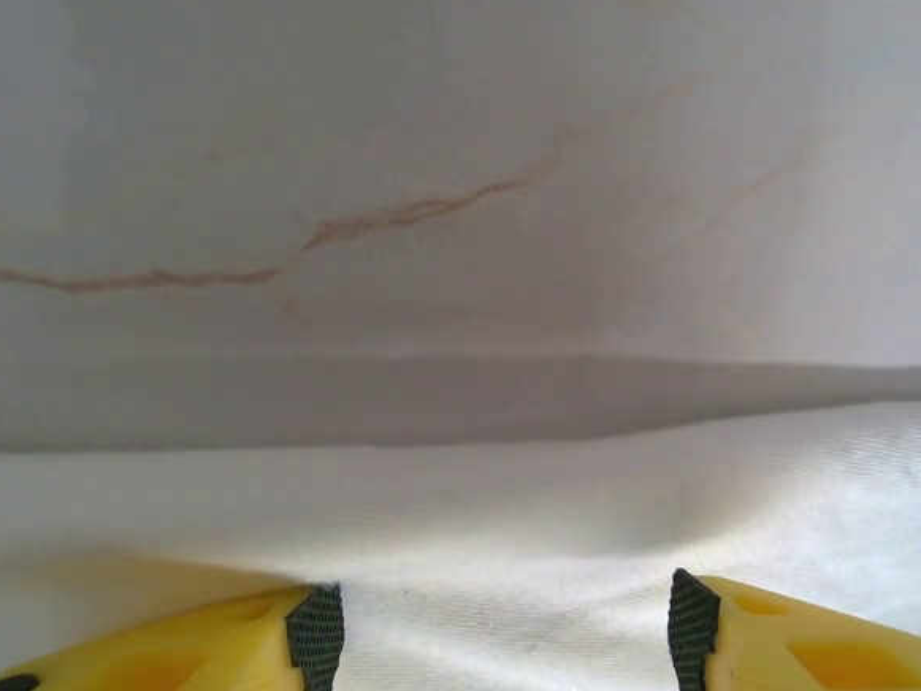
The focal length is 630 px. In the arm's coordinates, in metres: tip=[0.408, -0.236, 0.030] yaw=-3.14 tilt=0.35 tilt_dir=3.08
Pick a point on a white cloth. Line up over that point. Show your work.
White cloth: pixel (506, 569)
Spot straight below the gripper: (485, 574)
Offset right in the picture ≈ 0.003 m
Offset up in the picture ≈ 0.000 m
Picture right, in the arm's axes = (cos(yaw), sin(yaw)) = (cos(-3.14), sin(-3.14)) = (-1.000, -0.002)
Picture up, in the arm's axes = (-sin(yaw), cos(yaw)) = (0.002, -1.000)
Move = offset right · picture right + offset up · picture up = 0.003 · (-1.000, -0.002) + 0.000 · (0.002, -1.000) = (-0.003, 0.000) m
Target = tip + move = (0.408, -0.236) + (-0.003, 0.000) = (0.405, -0.236) m
Distance to move = √((-0.003)² + 0.000²) = 0.003 m
Lined up already (within 0.02 m)? 0.003 < 0.02, so yes
